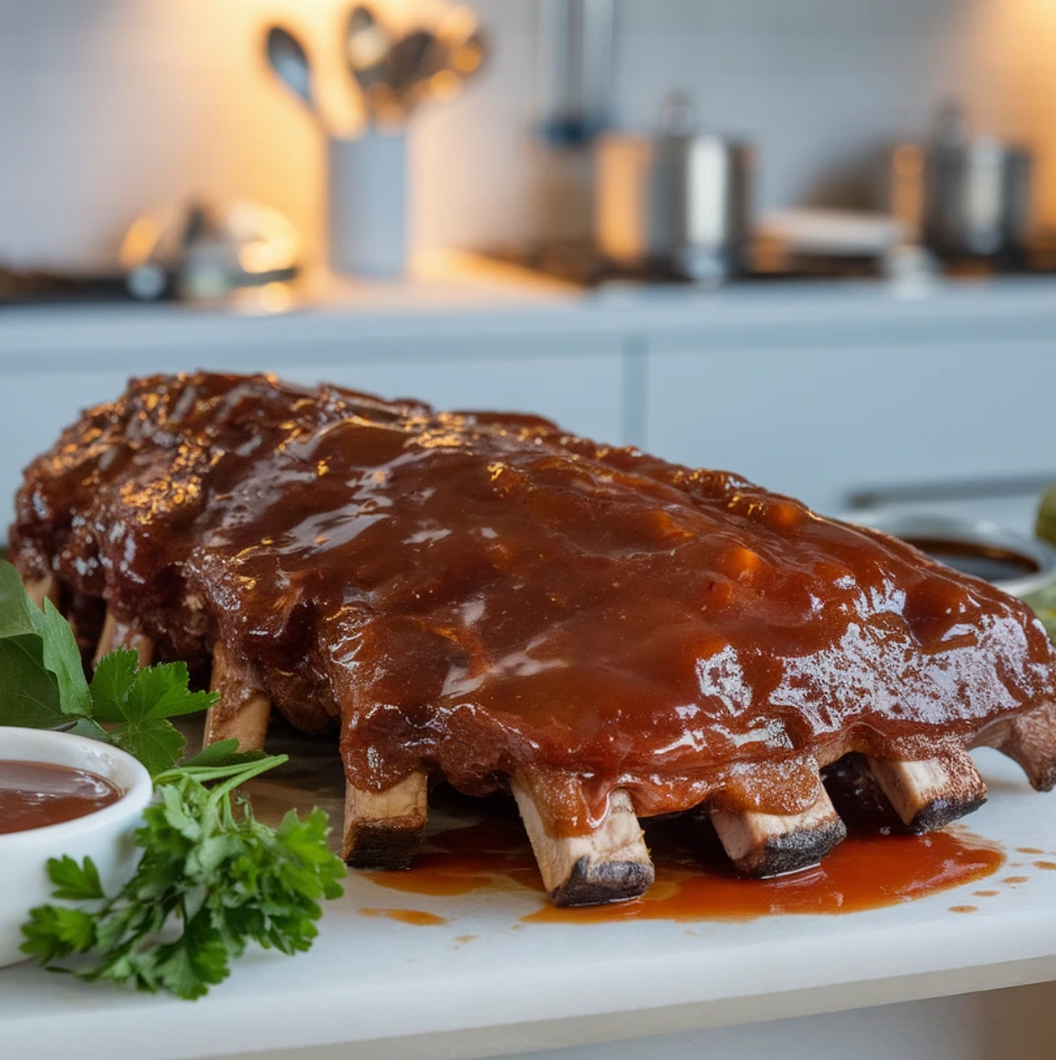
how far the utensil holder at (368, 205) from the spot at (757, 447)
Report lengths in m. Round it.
0.49 m.
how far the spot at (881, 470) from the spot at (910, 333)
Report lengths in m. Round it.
0.15 m.
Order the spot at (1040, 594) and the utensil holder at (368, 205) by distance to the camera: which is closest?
The spot at (1040, 594).
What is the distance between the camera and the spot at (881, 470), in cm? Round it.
264 cm.
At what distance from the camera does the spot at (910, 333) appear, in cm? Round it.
258 cm.
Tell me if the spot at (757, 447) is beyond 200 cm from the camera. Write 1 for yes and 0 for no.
1
